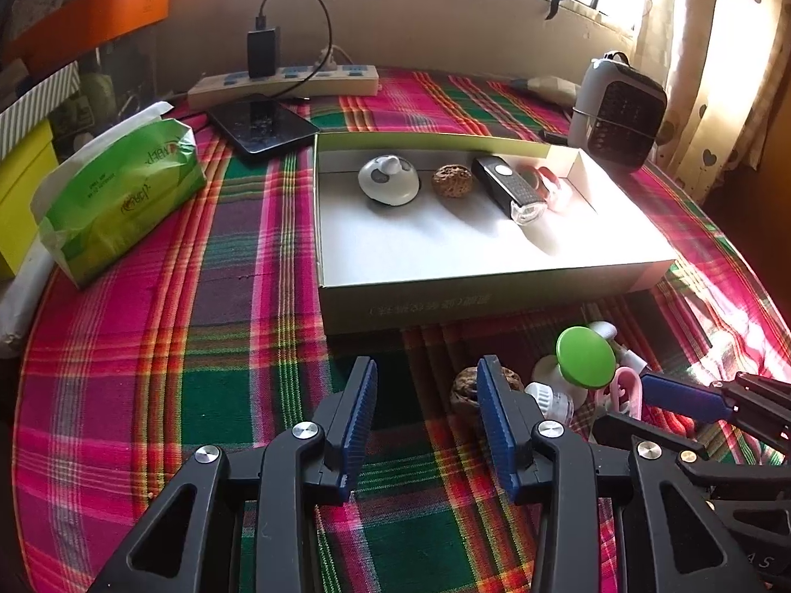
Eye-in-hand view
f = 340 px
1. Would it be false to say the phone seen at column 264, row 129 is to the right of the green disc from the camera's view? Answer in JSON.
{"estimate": "yes"}
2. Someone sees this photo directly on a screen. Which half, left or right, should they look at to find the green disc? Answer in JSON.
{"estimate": "right"}
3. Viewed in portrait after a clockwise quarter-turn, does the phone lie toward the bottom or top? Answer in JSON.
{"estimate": "top"}
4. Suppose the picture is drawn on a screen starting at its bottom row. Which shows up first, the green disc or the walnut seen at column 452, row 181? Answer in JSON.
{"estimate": "the green disc"}
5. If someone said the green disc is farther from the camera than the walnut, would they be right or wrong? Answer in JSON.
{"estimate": "wrong"}
